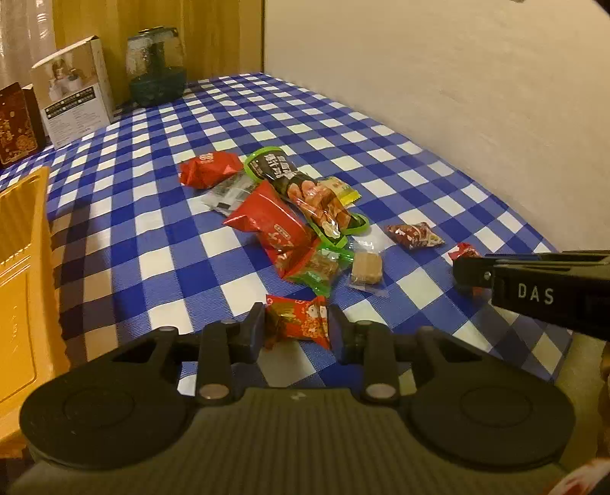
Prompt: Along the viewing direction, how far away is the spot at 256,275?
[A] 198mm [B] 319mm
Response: A

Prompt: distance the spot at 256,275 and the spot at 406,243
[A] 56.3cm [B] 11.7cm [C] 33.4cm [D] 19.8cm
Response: B

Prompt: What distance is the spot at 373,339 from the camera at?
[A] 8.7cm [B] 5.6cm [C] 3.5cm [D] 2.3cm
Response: A

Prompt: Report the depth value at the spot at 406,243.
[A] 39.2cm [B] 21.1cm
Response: B

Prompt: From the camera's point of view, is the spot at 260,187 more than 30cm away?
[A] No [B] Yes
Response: A

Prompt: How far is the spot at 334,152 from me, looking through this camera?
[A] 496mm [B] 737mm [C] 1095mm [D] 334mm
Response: D

